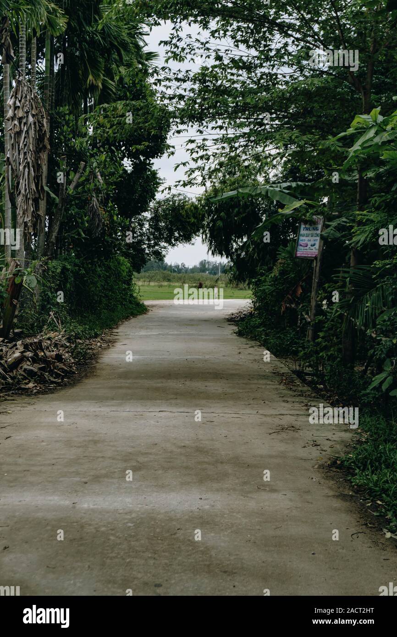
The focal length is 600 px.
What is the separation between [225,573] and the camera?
349cm

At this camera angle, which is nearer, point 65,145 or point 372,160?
point 372,160

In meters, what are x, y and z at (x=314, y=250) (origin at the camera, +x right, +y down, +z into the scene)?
(2.08, -1.21, 10.75)

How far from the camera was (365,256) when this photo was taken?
30.7 ft

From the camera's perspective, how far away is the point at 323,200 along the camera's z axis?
12281mm

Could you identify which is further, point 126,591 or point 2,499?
point 2,499

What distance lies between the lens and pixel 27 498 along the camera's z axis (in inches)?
180

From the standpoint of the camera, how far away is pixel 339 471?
5469mm

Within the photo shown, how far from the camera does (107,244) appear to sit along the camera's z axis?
1680 cm

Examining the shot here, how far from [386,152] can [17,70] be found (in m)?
9.38

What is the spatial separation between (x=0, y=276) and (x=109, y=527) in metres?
7.54

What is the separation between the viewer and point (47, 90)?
47.8ft

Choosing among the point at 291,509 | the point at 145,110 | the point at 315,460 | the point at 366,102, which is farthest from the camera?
the point at 145,110

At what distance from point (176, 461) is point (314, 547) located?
196cm

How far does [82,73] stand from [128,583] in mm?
14689

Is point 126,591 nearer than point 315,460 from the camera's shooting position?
Yes

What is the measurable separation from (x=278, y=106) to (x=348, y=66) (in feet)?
4.05

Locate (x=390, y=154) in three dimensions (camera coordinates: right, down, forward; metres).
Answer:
(1.56, -1.34, 4.88)

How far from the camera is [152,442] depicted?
242 inches

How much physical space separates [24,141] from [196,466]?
8.50 m

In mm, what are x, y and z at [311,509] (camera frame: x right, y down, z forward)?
(859, 1448, 4531)

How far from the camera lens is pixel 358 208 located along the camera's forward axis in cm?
885

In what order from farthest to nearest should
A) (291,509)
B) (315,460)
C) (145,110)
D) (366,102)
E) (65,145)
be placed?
1. (65,145)
2. (145,110)
3. (366,102)
4. (315,460)
5. (291,509)
